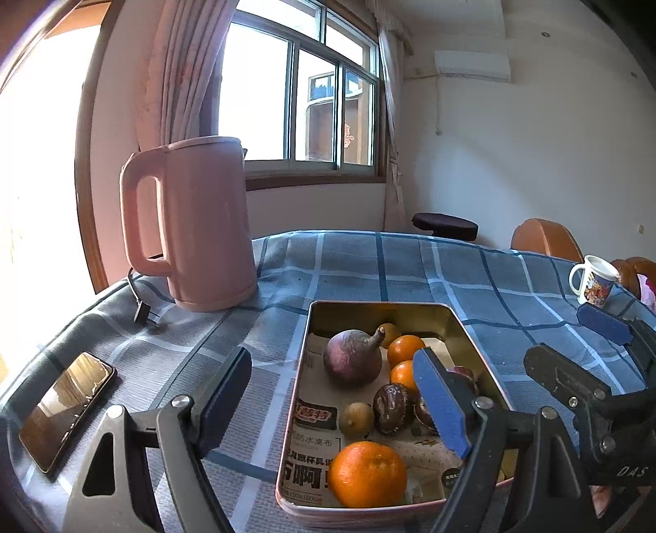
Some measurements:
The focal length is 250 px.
Which lies at a shorter distance from the camera: the spot at (531, 350) or the spot at (390, 266)? Reply in plain English.
Answer: It's the spot at (531, 350).
How much distance separates the camera from the spot at (161, 313) (cm)? Reply in plain English.
Answer: 29.8 cm or so.
What is the distance between the camera and the spot at (351, 207) (cm)? Reply in plain English.
Answer: Somewhere near 197.7 cm.
Is the spot at (518, 142) more distant from the camera than 100 cm? Reply YES or NO.
Answer: YES
Okay, the spot at (194, 320) versus the spot at (257, 379): which one's closer to the camera? Reply in plain English.
Answer: The spot at (257, 379) is nearer the lens.
How far is the spot at (518, 142) away from the spot at (194, 320) (cm)? Reply in plain English.
Answer: About 276.0 cm.
